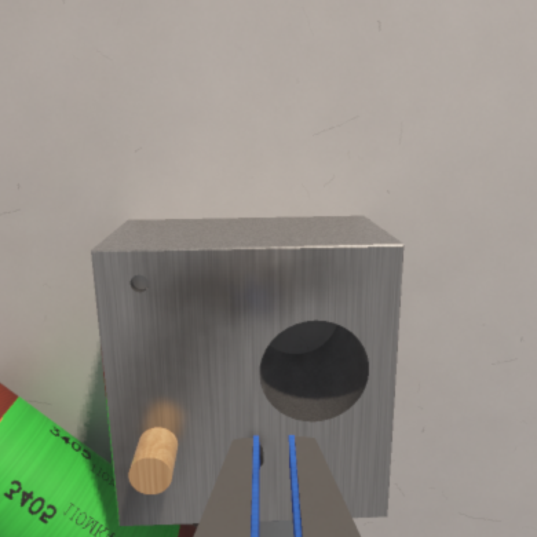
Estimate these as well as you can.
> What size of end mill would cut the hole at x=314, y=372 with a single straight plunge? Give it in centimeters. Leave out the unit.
3.6
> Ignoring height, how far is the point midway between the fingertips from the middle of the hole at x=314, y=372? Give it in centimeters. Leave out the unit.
1.7
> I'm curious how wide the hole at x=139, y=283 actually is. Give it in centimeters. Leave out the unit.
0.6
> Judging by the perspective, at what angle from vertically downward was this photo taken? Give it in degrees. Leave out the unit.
14
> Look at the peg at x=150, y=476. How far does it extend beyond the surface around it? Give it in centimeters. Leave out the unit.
1.7
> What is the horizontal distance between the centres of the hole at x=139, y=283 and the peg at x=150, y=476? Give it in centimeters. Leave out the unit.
5.6
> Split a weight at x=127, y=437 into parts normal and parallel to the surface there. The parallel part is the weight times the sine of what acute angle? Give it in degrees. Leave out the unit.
0
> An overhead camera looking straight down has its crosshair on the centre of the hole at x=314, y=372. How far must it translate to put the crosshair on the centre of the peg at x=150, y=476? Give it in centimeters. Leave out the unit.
5.7
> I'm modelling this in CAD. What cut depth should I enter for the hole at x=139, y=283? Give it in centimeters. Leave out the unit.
0.3
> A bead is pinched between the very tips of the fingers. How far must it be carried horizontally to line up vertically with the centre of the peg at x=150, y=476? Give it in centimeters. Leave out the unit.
4.6
